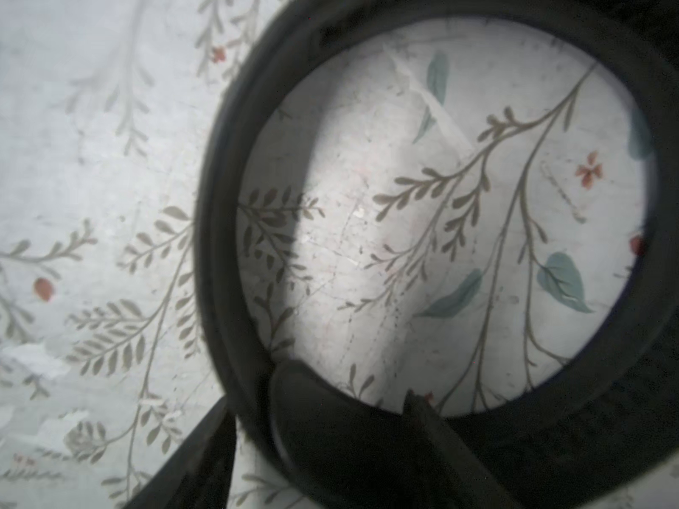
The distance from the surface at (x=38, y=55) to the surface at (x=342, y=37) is 8 centimeters.
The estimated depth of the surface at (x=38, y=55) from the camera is 7 centimeters.
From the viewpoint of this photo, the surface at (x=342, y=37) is 8 centimeters away.
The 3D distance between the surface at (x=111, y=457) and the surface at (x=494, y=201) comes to 16 centimeters.
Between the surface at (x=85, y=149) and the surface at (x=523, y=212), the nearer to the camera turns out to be the surface at (x=85, y=149).
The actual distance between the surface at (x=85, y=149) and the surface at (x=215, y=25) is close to 5 centimeters.
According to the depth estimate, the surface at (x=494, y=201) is 10 centimeters from the camera.
